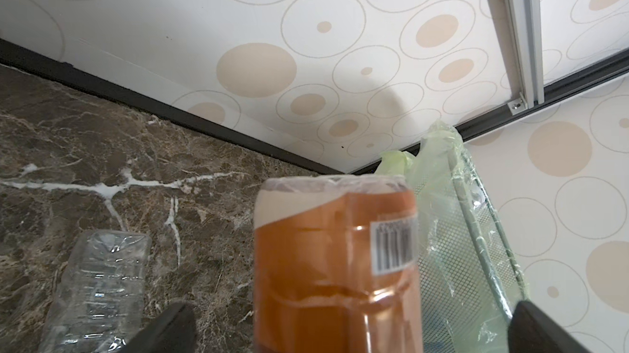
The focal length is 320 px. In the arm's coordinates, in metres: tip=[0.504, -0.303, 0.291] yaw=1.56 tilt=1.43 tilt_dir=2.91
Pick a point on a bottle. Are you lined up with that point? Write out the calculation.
Bottle: at (98, 304)
Spot straight below the gripper: (347, 323)
Error right in the picture ≈ 0.022 m (as if seen from straight overhead; perspective puts the point's pixel left of the landing spot)
Error up in the picture ≈ 0.069 m
Picture right, in the arm's axes = (cos(yaw), sin(yaw)) = (cos(1.56), sin(1.56)) = (0.011, 1.000)
Picture up, in the arm's axes = (-sin(yaw), cos(yaw)) = (-1.000, 0.011)
Move = error right × picture right + error up × picture up = 0.022 × (0.011, 1.000) + 0.069 × (-1.000, 0.011) = (-0.069, 0.023) m
New position = tip + move = (0.504, -0.303) + (-0.069, 0.023) = (0.435, -0.280) m
Length of the move = √((-0.069)² + 0.023²) = 0.073 m
Lined up (within 0.02 m)? 0.073 ≥ 0.02, so no
